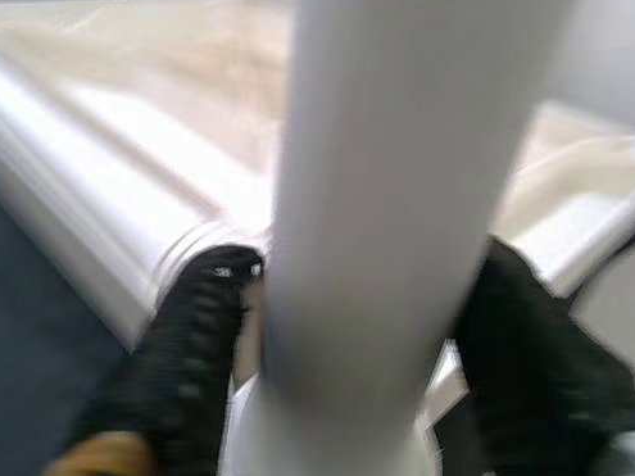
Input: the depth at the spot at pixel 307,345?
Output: Approx. 79mm
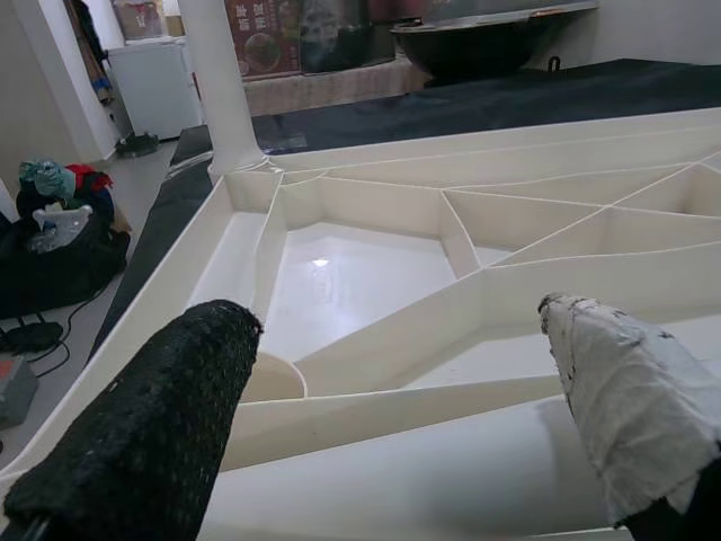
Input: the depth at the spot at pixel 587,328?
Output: Approx. 81mm
